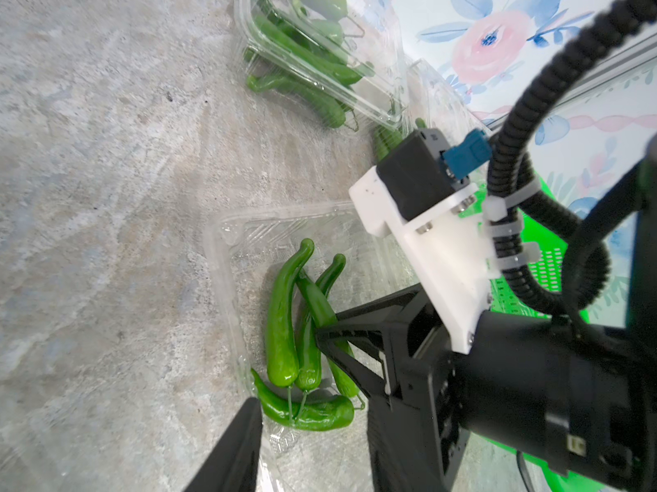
> How far away from the fingertips is the small green pepper at 309,378 (cm)?
Distance from the fingertips to the small green pepper at 309,378: 10.1 centimeters.
> What's the fingertip-to-target distance if the target is the pepper-filled container at 306,64 (cm)?
The pepper-filled container at 306,64 sits 21.4 centimeters from the gripper's fingertips.
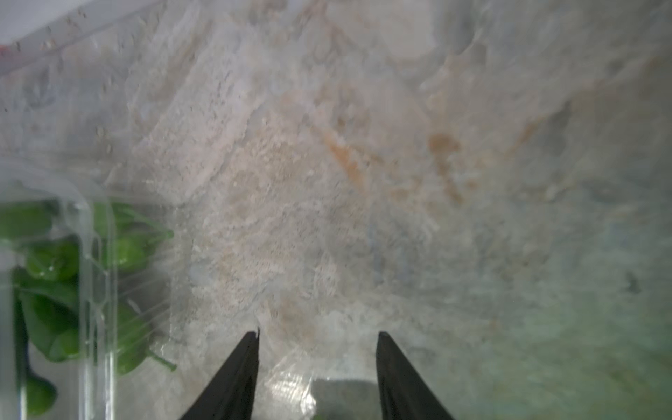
> How far away from the fingertips is the glossy slender green pepper at 52,324 (cm)?
Distance from the fingertips to the glossy slender green pepper at 52,324: 14.9 centimeters.
